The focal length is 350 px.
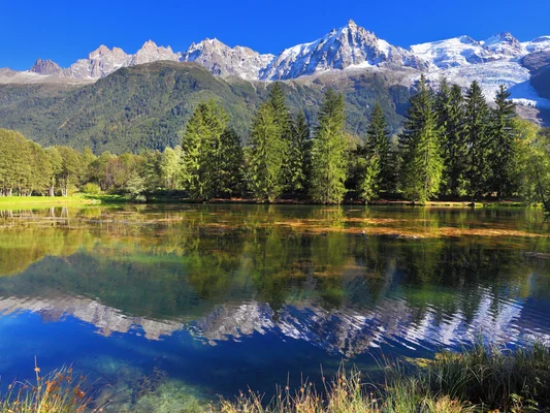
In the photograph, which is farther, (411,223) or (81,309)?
(411,223)

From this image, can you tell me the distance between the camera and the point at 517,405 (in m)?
5.14

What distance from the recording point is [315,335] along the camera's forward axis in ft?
30.7

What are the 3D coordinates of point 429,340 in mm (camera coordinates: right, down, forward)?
(3998, 3451, 8912)

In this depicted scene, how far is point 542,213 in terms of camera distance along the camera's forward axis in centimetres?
4671

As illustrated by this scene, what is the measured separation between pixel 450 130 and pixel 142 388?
74290mm

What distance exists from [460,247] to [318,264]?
35.3 feet

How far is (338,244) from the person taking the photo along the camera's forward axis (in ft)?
77.2

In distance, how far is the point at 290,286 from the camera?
546 inches

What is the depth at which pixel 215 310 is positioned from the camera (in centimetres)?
1127

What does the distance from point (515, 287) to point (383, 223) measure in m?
22.0

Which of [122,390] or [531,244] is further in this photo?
[531,244]

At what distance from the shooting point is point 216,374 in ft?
24.3

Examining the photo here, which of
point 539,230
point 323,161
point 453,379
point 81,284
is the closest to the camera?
point 453,379

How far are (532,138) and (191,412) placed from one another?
247ft

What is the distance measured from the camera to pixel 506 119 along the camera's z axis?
6512 centimetres

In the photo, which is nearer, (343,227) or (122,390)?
(122,390)

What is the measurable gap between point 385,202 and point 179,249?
5023 cm

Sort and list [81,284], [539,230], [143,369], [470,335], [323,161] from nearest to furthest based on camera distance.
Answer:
[143,369] → [470,335] → [81,284] → [539,230] → [323,161]

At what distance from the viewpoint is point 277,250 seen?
2134 centimetres

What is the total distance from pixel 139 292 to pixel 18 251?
43.7 ft

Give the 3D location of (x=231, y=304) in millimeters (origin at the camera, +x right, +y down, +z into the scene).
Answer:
(-1484, 3341, 11851)

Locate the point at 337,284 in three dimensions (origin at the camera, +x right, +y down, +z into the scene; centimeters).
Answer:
(258, 320, 1417)
